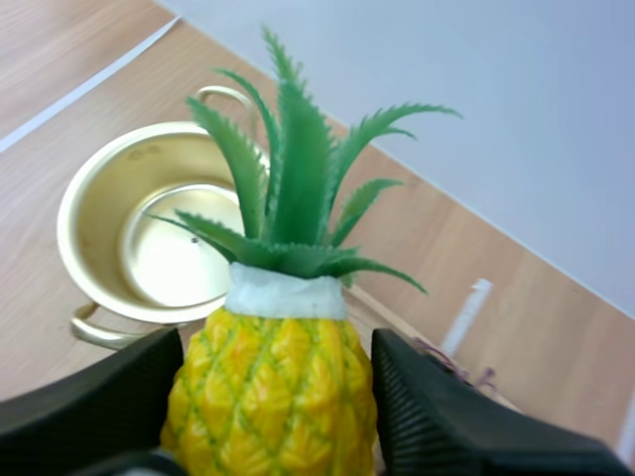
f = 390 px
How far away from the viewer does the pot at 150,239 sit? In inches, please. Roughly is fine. Around 13 in
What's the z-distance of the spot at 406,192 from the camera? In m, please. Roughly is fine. Around 0.39 m
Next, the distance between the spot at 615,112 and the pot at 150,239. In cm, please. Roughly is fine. Around 36 cm
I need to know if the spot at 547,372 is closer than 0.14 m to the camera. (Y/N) N
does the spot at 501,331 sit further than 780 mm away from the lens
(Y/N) N
